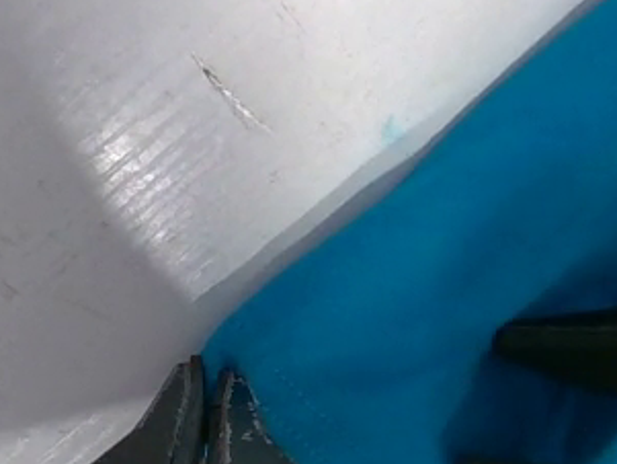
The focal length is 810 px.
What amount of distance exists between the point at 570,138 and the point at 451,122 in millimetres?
27

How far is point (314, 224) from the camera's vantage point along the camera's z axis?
152 millimetres

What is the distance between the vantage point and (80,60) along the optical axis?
4.84 inches

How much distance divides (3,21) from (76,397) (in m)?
0.067

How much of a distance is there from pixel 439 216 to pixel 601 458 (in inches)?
3.50

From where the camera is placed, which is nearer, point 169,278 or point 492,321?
point 169,278

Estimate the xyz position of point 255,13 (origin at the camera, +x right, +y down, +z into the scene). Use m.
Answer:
(-0.009, -0.035, 0.133)

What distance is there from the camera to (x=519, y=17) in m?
0.156

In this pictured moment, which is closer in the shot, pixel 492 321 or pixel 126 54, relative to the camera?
pixel 126 54

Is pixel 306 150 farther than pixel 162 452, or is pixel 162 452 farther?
pixel 306 150

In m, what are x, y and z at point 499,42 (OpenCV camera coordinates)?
(0.035, -0.035, 0.156)

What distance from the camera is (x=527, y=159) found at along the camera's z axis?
164 mm

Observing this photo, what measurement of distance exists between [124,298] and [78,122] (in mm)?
33

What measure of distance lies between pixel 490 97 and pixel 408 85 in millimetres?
18

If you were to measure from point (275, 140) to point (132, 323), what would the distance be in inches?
1.64

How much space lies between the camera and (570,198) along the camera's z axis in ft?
0.561

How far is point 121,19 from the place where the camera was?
123mm

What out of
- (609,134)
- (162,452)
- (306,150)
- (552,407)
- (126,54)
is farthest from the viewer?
(552,407)

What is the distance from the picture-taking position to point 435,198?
159 millimetres

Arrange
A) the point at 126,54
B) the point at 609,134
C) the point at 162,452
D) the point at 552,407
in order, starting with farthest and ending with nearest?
the point at 552,407 > the point at 609,134 > the point at 126,54 > the point at 162,452

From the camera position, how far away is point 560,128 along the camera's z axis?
165 millimetres

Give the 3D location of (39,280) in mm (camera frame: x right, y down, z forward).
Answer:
(-45, 8, 132)

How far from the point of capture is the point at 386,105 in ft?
0.492
